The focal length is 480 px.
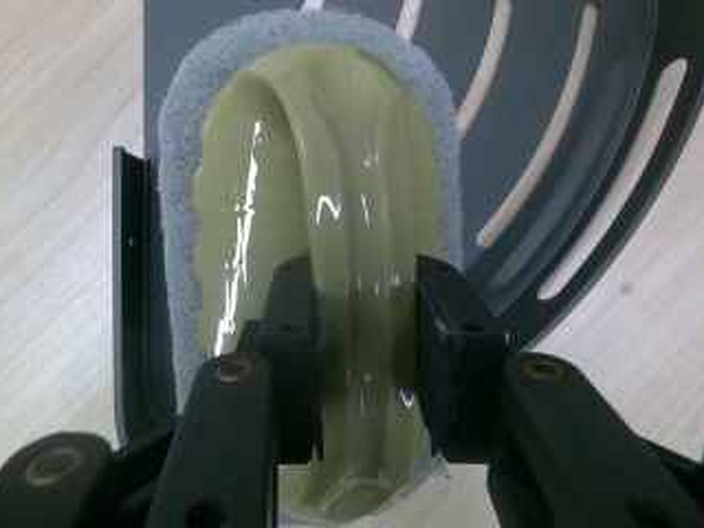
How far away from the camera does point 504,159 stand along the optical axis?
219 millimetres

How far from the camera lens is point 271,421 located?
0.203ft

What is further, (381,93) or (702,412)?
(702,412)

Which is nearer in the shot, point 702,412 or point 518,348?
point 518,348

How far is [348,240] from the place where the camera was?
9.1 cm

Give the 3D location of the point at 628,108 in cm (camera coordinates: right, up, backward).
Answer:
(12.5, 7.0, -22.5)

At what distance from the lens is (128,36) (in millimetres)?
186

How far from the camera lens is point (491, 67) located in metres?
0.21

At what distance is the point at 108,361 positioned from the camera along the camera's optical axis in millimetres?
197

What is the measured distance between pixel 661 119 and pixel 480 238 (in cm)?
9.7

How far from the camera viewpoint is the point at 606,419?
6.3 cm

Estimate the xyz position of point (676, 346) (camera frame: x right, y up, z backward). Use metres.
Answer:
(0.158, -0.040, -0.244)

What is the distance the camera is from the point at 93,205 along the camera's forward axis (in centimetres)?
19.1

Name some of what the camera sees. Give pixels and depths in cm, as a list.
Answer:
- dark slotted corner rack [610, 122]: 22.5 cm
- scrubber [324, 207]: 9.0 cm

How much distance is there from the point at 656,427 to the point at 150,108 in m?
0.28

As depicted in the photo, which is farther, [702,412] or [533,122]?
[702,412]

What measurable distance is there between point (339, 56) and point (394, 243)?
1.54 inches

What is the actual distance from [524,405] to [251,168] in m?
0.07
